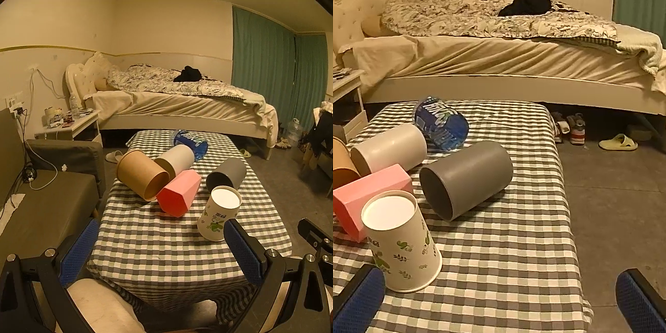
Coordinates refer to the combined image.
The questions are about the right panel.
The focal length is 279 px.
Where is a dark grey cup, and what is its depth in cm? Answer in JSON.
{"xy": [466, 178], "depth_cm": 30.7}
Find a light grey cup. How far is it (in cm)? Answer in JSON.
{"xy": [392, 153], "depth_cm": 36.2}
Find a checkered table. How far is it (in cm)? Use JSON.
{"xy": [502, 268], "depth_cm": 27.7}
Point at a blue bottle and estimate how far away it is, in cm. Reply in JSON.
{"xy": [441, 124], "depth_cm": 42.2}
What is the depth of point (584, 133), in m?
1.507
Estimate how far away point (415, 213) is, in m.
0.228
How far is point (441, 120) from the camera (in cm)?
41.9
